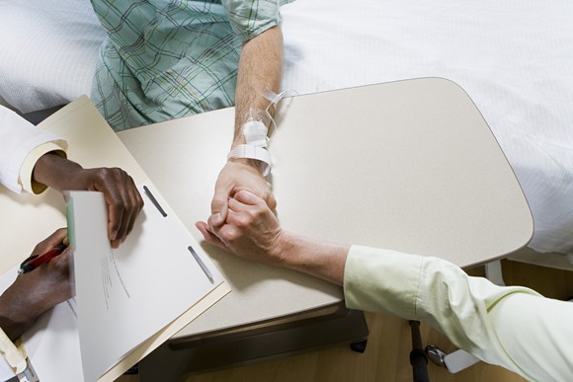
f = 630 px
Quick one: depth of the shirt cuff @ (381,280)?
37.5 inches
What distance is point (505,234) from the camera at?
38.4 inches
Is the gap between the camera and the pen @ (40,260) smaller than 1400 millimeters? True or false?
true
